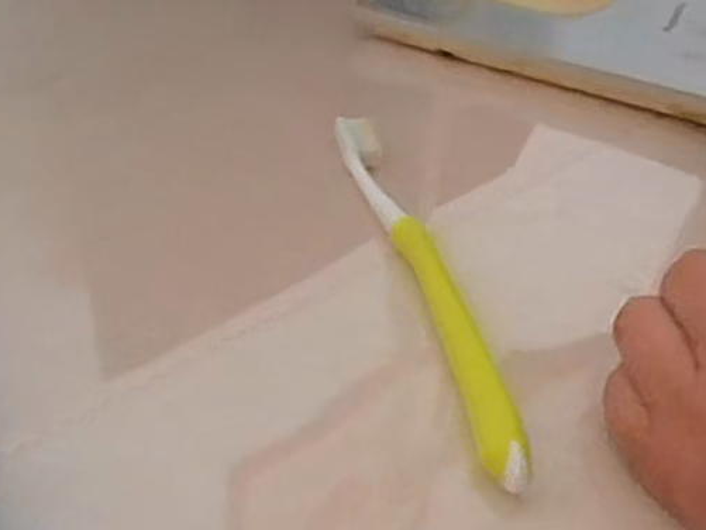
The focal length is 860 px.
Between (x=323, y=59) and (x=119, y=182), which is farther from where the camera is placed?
(x=323, y=59)

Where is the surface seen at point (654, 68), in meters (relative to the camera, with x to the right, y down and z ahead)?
(0.136, -0.089, 0.395)

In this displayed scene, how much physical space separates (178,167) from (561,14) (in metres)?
0.211

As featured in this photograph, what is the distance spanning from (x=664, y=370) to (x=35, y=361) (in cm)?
18.7

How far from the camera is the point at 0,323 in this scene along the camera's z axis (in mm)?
279

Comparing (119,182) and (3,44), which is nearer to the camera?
(119,182)

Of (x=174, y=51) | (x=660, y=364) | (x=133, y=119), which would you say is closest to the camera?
(x=660, y=364)

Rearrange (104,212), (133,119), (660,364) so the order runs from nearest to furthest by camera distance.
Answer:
(660,364), (104,212), (133,119)

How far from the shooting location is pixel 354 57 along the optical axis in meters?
0.433

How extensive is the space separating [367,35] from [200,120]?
4.47 inches

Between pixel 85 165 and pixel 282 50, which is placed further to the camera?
pixel 282 50

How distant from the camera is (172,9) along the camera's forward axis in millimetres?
456

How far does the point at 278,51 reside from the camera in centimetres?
43.1

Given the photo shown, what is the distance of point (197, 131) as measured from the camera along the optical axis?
1.200ft

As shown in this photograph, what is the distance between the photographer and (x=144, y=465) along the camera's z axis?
0.794ft

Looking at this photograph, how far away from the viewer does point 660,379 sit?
23.8cm

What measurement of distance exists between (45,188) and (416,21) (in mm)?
199

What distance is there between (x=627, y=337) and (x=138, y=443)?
0.482 ft

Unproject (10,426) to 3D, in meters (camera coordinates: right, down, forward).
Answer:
(-0.101, 0.047, 0.250)

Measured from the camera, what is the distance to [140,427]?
0.826ft

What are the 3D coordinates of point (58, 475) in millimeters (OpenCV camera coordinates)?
(-82, 59, 237)

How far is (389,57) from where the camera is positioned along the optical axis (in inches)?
17.06
